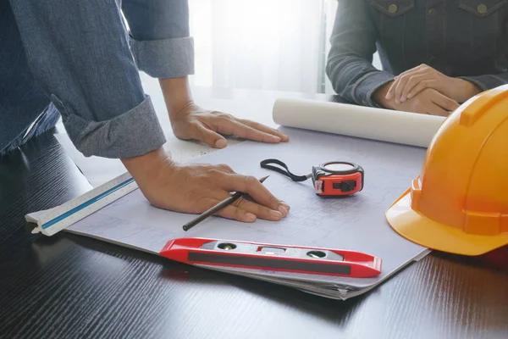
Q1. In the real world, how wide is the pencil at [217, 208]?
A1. 0.008 m

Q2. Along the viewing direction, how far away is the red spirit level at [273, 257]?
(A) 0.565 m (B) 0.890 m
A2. (B) 0.890 m

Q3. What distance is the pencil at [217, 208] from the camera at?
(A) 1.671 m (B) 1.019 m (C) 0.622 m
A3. (B) 1.019 m

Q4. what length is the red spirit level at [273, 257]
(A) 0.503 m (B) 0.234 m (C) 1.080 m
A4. (B) 0.234 m

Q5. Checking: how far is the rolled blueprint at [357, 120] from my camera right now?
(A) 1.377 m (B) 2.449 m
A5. (A) 1.377 m

